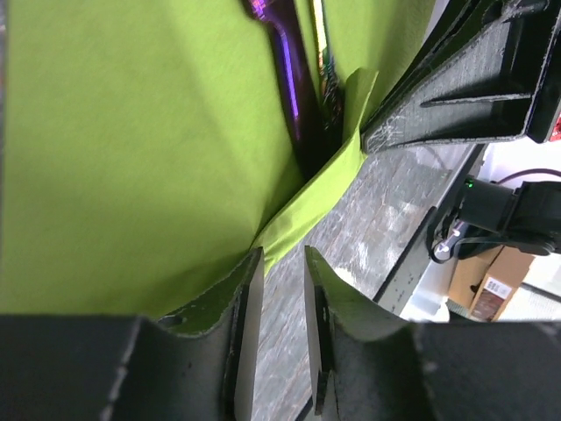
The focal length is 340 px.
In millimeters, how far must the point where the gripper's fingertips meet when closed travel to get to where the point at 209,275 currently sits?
32

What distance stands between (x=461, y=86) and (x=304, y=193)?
0.311 ft

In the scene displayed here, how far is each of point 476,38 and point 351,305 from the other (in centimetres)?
13.3

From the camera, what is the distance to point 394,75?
203 millimetres

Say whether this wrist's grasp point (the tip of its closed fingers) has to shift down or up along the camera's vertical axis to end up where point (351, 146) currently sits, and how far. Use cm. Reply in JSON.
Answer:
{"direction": "up", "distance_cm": 4.9}

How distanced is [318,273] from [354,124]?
0.08m

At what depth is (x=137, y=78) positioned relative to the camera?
0.284 feet

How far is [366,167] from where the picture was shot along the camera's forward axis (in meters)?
0.22

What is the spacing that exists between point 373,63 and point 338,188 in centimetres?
6.9

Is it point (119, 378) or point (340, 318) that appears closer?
point (119, 378)

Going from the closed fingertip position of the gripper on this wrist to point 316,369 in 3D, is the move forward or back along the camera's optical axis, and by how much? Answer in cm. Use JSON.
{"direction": "back", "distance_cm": 4.8}

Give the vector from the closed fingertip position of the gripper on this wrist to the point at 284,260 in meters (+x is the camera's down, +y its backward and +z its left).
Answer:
(0.006, -0.027, -0.001)

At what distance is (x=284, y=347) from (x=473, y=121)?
0.17 meters

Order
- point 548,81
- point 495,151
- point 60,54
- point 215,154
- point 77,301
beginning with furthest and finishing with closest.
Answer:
point 495,151, point 548,81, point 215,154, point 77,301, point 60,54

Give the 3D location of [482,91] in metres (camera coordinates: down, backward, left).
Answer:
(-0.060, -0.169, -0.098)

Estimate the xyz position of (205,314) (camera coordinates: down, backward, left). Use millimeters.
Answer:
(24, -79, 18)

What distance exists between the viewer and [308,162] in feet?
0.52

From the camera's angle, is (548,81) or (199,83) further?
(548,81)

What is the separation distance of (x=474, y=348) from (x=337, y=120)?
0.14 m

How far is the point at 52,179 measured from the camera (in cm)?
7.9

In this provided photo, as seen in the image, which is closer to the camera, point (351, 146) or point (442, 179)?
point (351, 146)

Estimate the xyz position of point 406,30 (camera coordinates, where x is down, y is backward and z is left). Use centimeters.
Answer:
(-10.4, -19.6, -6.9)

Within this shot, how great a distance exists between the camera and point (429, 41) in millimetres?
171

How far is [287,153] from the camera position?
0.486 ft

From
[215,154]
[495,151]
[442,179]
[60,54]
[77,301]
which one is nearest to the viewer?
[60,54]

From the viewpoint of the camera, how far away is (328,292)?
0.09 meters

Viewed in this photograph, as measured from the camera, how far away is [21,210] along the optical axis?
77mm
